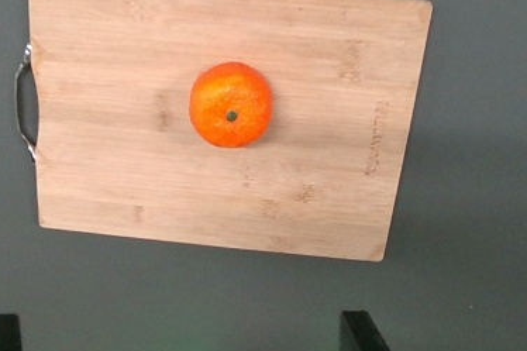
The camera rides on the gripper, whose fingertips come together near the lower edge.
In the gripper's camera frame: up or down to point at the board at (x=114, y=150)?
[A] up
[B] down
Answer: [A] up
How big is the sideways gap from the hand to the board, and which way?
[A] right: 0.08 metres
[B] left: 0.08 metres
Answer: [B] left: 0.08 metres
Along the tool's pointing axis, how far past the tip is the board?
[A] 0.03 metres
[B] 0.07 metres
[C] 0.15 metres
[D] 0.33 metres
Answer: [D] 0.33 metres
